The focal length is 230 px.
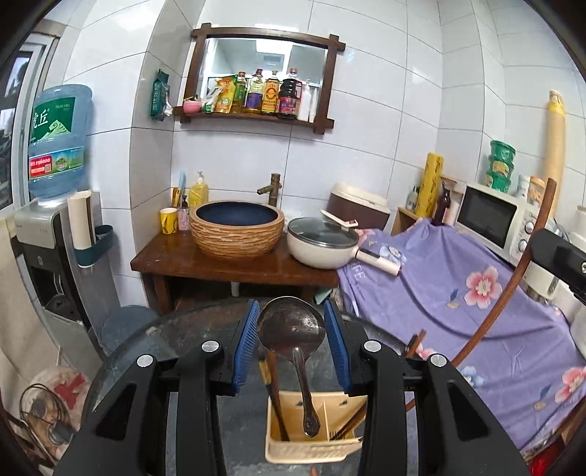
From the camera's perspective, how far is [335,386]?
0.397 meters

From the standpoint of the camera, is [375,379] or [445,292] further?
[445,292]

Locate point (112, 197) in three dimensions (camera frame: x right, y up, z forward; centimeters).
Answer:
(-67.5, 18.4, 62.9)

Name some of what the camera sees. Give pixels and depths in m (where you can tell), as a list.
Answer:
- woven basin (236, 229): 0.721 m
- purple flowered cloth (458, 293): 0.681 m
- water dispenser (55, 220)
- beige divided utensil holder (289, 450)
- round glass table (165, 330)
- dark metal spoon (291, 328): 0.114 m

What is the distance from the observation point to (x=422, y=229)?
3.229 feet

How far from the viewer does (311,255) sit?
2.604ft

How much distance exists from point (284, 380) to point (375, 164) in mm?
1120

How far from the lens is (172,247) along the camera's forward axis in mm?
833

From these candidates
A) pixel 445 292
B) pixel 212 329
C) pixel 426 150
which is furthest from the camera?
pixel 426 150

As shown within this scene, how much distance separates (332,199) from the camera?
3.367 ft

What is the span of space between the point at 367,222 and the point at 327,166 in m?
0.361

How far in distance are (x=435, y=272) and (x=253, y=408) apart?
2.755ft

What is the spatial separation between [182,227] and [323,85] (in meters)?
0.974

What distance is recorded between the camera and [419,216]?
42.35 inches

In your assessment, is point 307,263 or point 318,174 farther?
point 318,174

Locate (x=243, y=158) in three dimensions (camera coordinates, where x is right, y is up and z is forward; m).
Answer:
(-0.243, 0.428, 1.026)

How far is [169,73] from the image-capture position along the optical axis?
2.147 feet

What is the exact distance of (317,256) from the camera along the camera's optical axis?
2.594 ft
